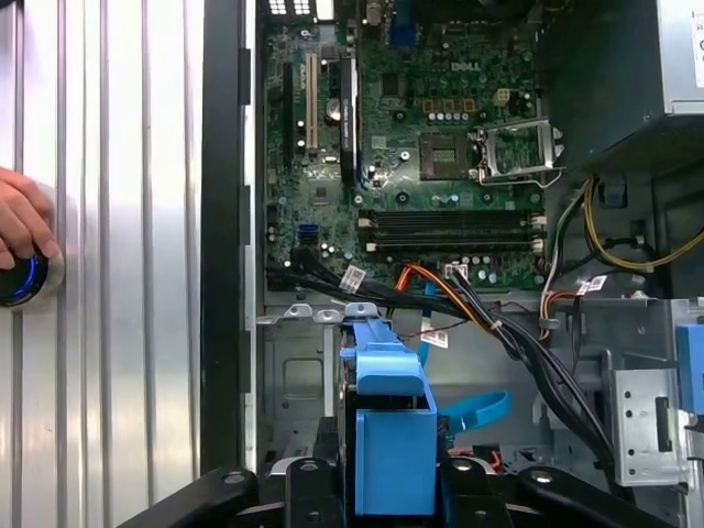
Q1. What's the distance from my viewpoint to the spot at (31, 183)? [centimetres]
A1. 38.1cm

Q2. which is deeper the spot at (150, 384) or the spot at (387, 411)
A2. the spot at (150, 384)

Q3. What distance is the spot at (114, 343) from the camera at? [centimetres]
A3. 39.3cm

Q4. Q: distance between the spot at (114, 343) and the spot at (510, 191)? [centimetres]
A4. 38.1cm

Q5. Estimate depth: the spot at (510, 191). [centimetres]
A5. 38.6cm

Q6. Is it more than 21cm from the camera to the spot at (407, 41)? Write 1 for yes and 0 for no.
A6. 1

